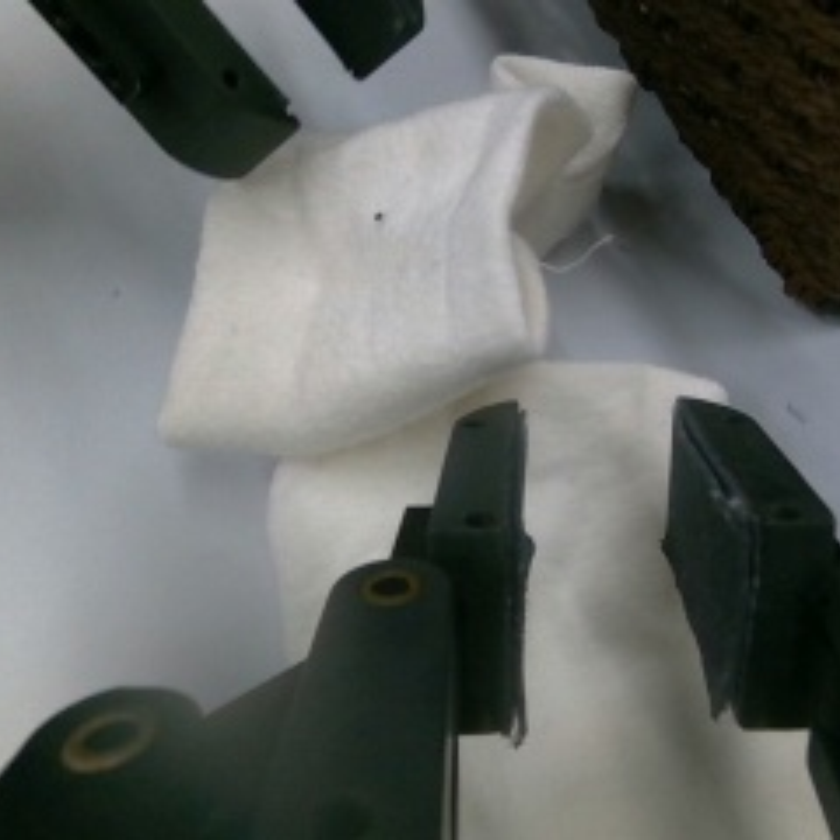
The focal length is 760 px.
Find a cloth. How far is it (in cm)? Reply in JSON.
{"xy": [369, 295], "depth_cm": 12.0}
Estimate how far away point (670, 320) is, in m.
0.161
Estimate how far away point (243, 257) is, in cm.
13.2
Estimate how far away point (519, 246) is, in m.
0.111
